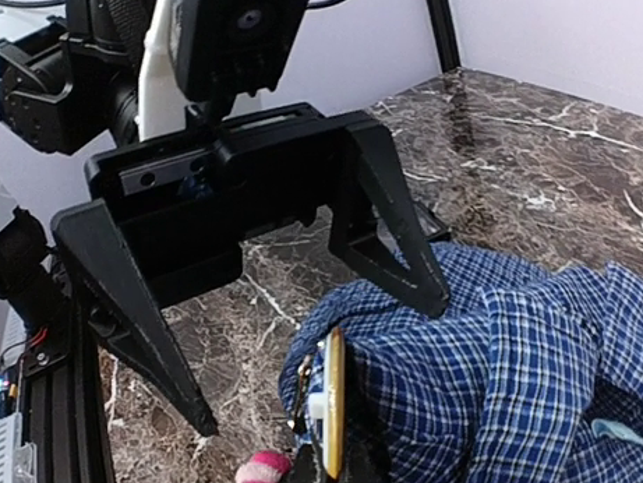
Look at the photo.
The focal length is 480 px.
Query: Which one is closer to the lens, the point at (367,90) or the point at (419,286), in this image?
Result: The point at (419,286).
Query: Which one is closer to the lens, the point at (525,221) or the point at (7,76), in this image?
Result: The point at (7,76).
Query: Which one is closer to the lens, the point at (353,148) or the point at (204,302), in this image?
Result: The point at (353,148).
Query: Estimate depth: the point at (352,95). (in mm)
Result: Roughly 780 mm.
